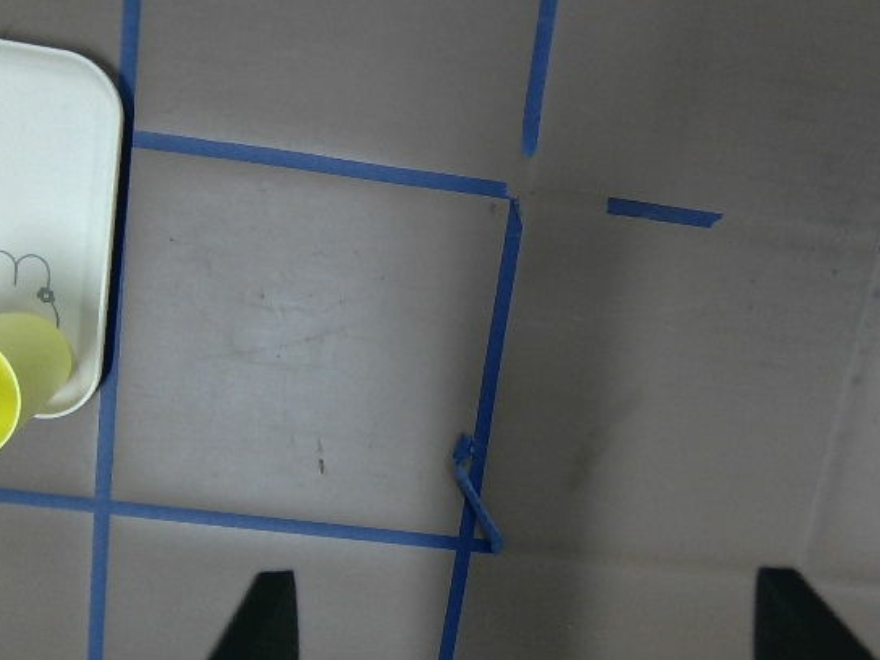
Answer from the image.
Along the approach vector, what's the offset from the TCP to the cup at x=8, y=358 in cm? Format: JSON
Answer: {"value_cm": 23.1}
You're looking through the wrist camera. How would you move to aim straight at the cup at x=8, y=358 in cm? Format: JSON Use signs: + is right and up.
Answer: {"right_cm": -25.4, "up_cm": 0.8}
